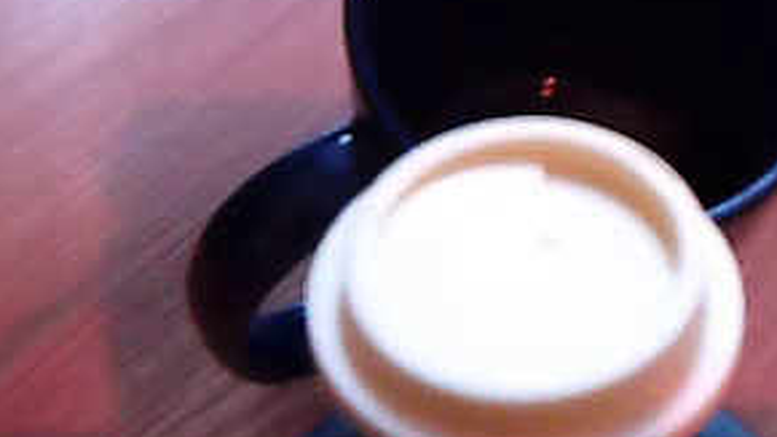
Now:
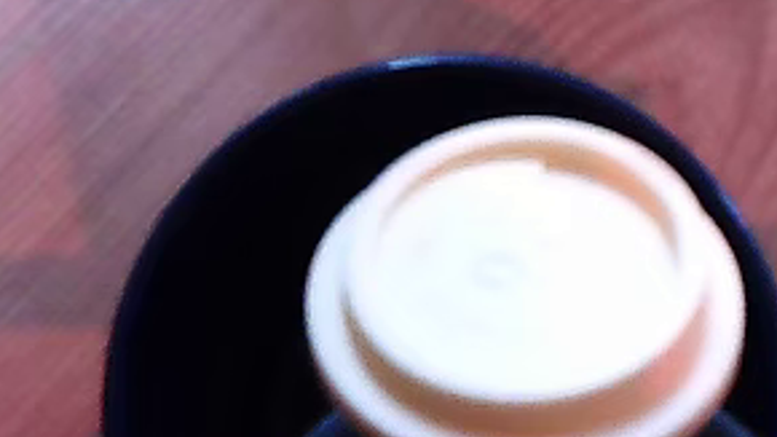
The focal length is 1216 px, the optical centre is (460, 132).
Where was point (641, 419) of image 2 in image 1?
moved
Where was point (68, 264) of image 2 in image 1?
[247, 71]
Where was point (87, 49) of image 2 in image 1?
out of view
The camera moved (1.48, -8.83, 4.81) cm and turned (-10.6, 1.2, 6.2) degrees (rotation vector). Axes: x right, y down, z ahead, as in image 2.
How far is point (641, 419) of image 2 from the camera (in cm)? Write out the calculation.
In image 1: it moved, so can't triangulate
Depth: about 8.8 cm
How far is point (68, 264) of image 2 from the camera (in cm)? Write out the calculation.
In image 1: (247, 71)
Lens distortion: small
Without the rotation = (247, 71) rotated by (10.6, -1.2, -6.2) degrees = (197, -134)
Disparity in y = -134 - 264 = -398 px
Pixels from centre = -134 - 132 = -266 px
Depth = (focal length * move down - pixels from centre * move ahead) / disparity = (1216 * (-8.83) - (-266) * 4.81) / (-398) = (-10737.28 - (-1279.46)) / (-398) = -9457.82 / (-398) = 23.8 cm
